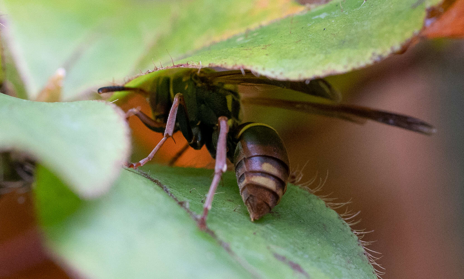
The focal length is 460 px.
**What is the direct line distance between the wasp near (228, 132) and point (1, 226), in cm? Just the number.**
1.7

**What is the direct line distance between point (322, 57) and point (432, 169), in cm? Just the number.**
2.6

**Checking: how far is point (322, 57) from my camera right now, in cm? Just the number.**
2.3

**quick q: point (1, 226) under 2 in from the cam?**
Yep.

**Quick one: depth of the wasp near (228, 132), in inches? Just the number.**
1.2

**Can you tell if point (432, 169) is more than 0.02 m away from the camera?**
Yep.

